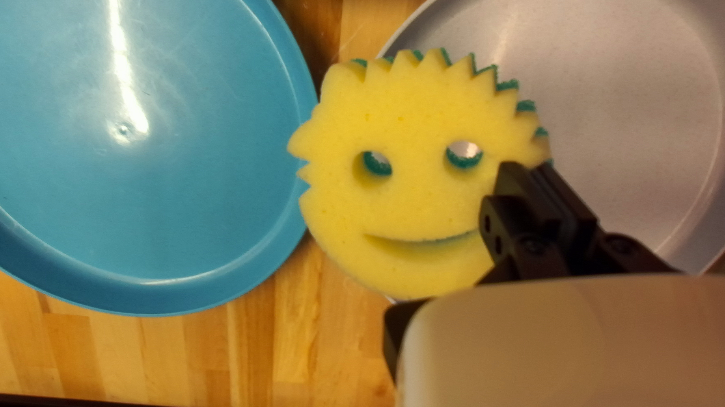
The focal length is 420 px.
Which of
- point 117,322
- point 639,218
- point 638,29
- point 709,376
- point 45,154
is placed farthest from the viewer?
point 117,322

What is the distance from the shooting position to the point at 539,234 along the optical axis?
0.118m

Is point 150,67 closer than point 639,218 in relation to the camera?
Yes

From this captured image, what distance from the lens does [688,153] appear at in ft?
0.863

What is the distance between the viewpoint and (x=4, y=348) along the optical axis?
0.331 m

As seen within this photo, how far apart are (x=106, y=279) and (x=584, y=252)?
305 mm

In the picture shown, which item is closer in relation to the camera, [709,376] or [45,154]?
[709,376]

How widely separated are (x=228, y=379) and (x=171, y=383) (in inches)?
1.92

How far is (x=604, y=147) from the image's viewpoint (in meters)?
0.261

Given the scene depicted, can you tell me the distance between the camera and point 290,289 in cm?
30.9

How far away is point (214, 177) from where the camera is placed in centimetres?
26.8

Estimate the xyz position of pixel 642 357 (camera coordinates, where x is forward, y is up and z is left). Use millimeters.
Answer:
(65, -24, -43)

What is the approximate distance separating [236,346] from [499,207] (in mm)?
269

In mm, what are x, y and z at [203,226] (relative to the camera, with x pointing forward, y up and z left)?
(283, -16, 108)

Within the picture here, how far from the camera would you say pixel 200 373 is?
345 millimetres

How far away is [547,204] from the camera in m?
0.124

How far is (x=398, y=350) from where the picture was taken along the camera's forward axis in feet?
0.294

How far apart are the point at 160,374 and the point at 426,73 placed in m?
0.336

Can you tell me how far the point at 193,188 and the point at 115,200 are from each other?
0.177 feet

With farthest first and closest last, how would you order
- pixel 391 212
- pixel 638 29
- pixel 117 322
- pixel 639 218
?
pixel 117 322
pixel 639 218
pixel 638 29
pixel 391 212

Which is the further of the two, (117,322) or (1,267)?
(117,322)

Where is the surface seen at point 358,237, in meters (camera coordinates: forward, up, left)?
(0.166, -0.013, 0.002)

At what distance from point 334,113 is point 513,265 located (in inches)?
3.09
